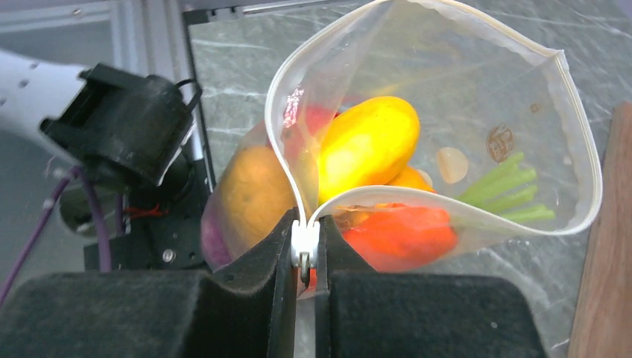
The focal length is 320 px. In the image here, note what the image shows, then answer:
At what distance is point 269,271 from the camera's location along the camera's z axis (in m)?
0.078

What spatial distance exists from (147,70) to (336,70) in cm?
33.5

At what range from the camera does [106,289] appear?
0.107ft

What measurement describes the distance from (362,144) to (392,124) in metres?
0.023

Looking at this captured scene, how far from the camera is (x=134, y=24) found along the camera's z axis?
437mm

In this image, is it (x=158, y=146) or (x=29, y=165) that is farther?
(x=29, y=165)

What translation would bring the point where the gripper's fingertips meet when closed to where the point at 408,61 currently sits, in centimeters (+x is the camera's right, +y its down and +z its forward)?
(5.7, -8.8, 4.4)

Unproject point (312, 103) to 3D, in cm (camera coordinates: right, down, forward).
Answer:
(-0.5, -4.0, 17.5)

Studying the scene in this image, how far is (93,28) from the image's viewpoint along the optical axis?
42.8cm

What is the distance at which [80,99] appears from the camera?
0.226m

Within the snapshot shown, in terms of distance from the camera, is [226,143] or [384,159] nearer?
[384,159]

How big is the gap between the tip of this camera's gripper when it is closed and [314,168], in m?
0.036

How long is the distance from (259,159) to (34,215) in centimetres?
27.8

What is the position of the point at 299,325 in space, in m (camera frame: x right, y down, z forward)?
(-0.003, 0.023, 0.051)

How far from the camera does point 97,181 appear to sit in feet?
0.810

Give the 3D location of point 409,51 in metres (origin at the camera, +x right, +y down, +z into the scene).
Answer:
(0.051, -0.073, 0.188)

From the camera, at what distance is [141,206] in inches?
12.93

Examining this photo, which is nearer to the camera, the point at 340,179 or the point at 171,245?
the point at 340,179

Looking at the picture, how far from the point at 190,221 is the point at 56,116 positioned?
150mm

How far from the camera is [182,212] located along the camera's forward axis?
335 mm

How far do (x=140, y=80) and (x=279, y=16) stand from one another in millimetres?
296

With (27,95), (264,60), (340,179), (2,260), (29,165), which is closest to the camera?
(340,179)

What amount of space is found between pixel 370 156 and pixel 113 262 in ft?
0.900

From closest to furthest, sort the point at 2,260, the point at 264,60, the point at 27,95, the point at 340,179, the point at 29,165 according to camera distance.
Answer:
the point at 340,179 → the point at 27,95 → the point at 2,260 → the point at 29,165 → the point at 264,60

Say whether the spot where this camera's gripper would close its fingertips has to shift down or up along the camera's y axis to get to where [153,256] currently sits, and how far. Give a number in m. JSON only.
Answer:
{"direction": "down", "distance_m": 0.058}

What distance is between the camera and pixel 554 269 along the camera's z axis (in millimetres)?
355

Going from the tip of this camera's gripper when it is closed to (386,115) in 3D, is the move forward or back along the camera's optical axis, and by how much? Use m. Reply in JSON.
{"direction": "forward", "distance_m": 0.047}
